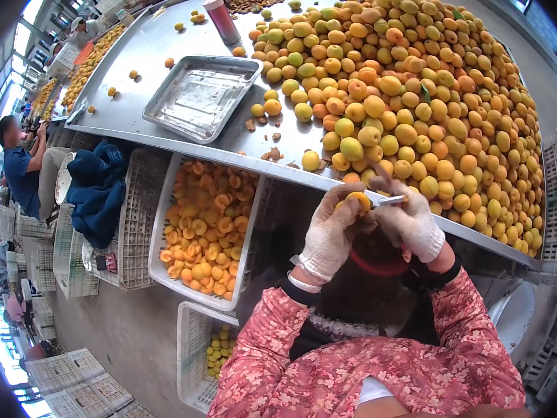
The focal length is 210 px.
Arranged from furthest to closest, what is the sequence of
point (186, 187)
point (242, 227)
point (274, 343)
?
point (186, 187)
point (242, 227)
point (274, 343)

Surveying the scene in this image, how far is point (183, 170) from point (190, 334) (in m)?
0.590

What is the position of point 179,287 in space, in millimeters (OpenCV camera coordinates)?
(-317, 250, 596)

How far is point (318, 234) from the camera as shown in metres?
0.289

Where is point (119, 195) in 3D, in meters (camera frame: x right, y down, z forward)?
(-0.520, -0.043, 0.554)

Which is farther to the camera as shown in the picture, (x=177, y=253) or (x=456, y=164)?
(x=177, y=253)

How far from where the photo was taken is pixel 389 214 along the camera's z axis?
0.256m

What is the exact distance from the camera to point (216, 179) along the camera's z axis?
65.9 centimetres

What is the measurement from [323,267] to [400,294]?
612 millimetres

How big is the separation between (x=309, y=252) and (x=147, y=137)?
52.5 cm

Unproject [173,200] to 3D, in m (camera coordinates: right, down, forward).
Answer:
(-0.362, -0.029, 0.677)

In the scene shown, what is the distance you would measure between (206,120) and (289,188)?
1.588 feet

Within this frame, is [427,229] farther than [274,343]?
No

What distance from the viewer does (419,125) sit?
1.138ft

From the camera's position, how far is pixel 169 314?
900mm

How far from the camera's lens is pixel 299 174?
388mm

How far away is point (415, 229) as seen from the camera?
23.5 cm

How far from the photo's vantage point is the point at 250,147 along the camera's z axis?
474mm

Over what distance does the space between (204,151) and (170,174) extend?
0.303 meters

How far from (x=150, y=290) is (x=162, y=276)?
421mm

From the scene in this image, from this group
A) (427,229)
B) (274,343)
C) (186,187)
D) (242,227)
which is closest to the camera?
(427,229)

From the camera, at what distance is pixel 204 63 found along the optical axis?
51.4 centimetres
